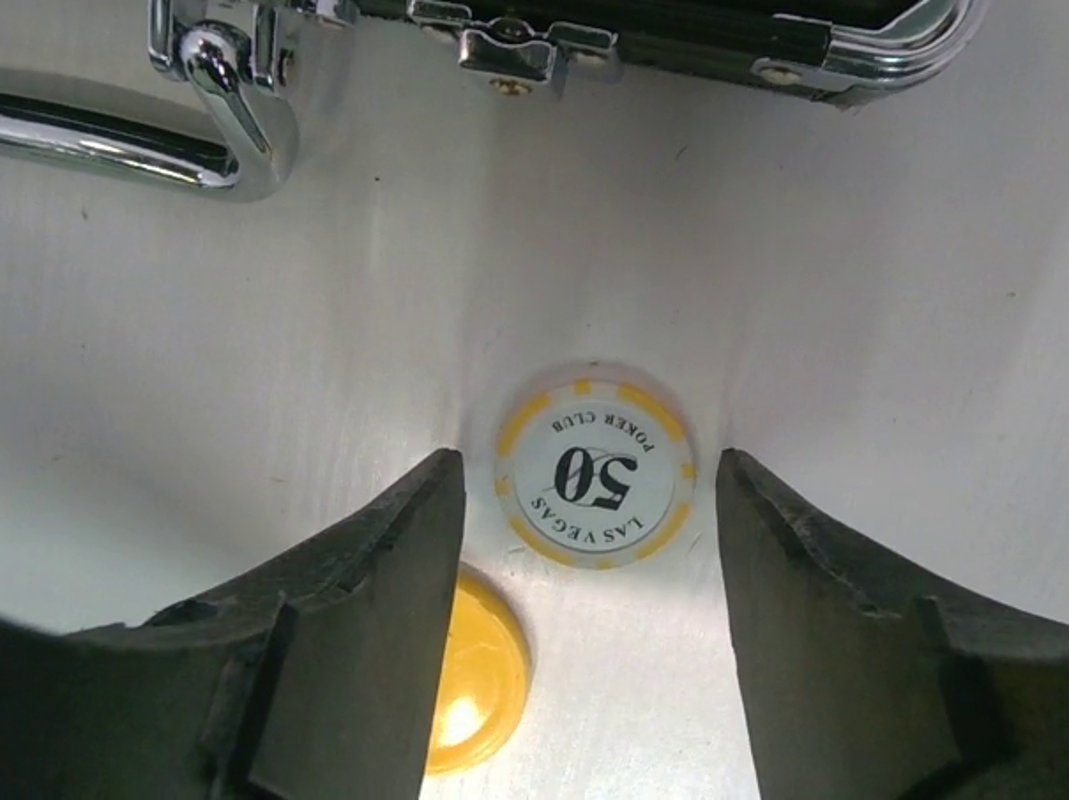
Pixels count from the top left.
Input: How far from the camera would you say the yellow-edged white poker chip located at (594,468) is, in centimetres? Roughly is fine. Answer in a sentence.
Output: The camera is separated from the yellow-edged white poker chip located at (594,468) by 15 cm.
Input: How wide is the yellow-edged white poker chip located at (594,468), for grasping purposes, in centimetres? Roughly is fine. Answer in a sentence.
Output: To grasp the yellow-edged white poker chip located at (594,468), the gripper must open about 4 cm.
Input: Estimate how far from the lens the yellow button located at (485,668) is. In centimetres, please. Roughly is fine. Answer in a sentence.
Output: The yellow button located at (485,668) appears at a camera distance of 16 cm.
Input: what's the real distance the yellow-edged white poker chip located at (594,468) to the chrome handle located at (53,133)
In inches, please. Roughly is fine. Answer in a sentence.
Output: Measured point to point, the yellow-edged white poker chip located at (594,468) and the chrome handle located at (53,133) are 5 in apart.
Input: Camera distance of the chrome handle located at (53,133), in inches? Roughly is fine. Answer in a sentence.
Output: The chrome handle located at (53,133) has a depth from the camera of 5 in.
